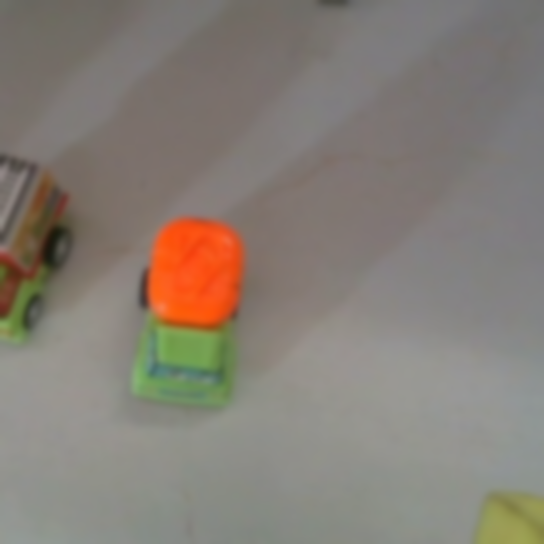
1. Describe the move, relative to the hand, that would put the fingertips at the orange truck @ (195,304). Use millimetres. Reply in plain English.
Move 5 mm left, 4 mm up and 71 mm forward.
